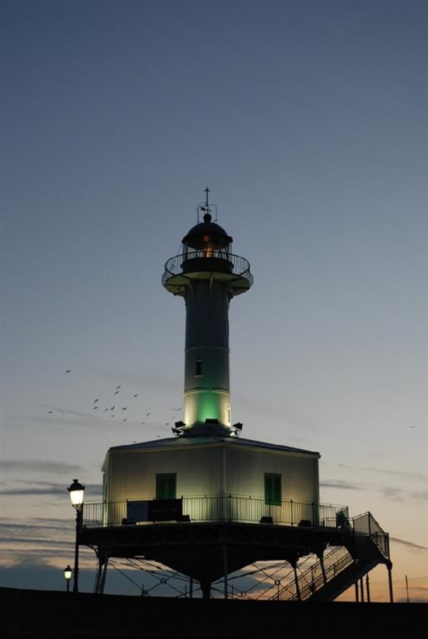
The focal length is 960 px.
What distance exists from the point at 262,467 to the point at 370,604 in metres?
21.4

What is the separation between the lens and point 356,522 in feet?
178

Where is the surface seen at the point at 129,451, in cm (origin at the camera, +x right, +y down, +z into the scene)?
(-476, 745, 5422)

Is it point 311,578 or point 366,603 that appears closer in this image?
point 366,603

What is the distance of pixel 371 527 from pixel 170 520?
11973 mm

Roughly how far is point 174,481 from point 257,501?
15.5 feet

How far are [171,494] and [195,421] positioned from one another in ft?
19.1

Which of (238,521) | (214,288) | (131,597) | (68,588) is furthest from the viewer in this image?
(214,288)

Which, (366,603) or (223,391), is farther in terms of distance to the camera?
(223,391)

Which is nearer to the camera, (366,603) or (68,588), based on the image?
(366,603)

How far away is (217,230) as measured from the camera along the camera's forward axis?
204 feet

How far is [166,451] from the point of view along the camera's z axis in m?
53.5

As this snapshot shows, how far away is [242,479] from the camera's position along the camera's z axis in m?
52.5

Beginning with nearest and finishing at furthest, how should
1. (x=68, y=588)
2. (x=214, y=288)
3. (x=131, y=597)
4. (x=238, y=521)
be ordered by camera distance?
1. (x=131, y=597)
2. (x=68, y=588)
3. (x=238, y=521)
4. (x=214, y=288)

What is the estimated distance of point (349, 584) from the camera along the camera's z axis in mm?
51531

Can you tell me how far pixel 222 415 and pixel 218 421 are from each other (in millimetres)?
644

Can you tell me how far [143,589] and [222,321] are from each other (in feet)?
57.9

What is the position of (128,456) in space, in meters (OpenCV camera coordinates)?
(-4.87, 7.78, 54.25)

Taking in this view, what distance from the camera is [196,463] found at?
173 ft

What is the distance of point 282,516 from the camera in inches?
2098

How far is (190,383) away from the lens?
5853 centimetres

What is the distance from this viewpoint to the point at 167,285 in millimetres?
61812

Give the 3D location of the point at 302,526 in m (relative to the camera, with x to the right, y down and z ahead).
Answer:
(4.86, 11.35, 52.56)
